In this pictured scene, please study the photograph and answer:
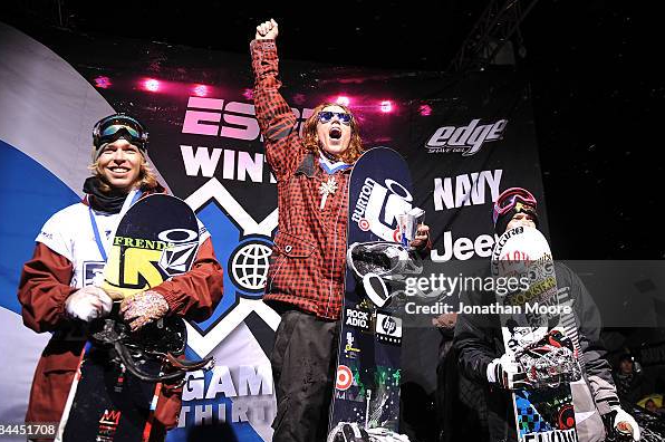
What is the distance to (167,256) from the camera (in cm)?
274

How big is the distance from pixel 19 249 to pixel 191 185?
1069mm

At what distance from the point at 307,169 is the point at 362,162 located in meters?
0.27

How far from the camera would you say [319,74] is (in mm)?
4323

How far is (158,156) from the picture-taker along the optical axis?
3877mm

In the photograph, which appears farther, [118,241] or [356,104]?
[356,104]

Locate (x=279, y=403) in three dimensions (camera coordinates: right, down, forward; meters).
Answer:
(-0.22, 0.76, 2.48)

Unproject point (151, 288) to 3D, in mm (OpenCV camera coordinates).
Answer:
(-801, 298, 2629)

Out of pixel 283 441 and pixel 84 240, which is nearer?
pixel 283 441

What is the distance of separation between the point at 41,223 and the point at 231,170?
1.20 m

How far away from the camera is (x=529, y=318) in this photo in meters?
3.24

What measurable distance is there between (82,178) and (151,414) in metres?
1.81

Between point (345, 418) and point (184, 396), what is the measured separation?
142 centimetres

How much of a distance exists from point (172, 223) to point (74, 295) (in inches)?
21.3

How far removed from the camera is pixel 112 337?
2474 millimetres

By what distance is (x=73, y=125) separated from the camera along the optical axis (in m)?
3.76

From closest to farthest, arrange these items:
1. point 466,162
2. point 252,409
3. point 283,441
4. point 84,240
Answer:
point 283,441 → point 84,240 → point 252,409 → point 466,162

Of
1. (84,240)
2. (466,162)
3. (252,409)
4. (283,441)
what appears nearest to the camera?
(283,441)

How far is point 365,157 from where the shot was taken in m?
2.89

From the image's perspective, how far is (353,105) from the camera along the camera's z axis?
170 inches

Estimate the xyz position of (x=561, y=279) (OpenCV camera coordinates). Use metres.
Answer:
(1.34, 0.34, 3.50)

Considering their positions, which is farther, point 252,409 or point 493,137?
point 493,137

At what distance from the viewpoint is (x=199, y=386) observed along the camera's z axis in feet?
11.7
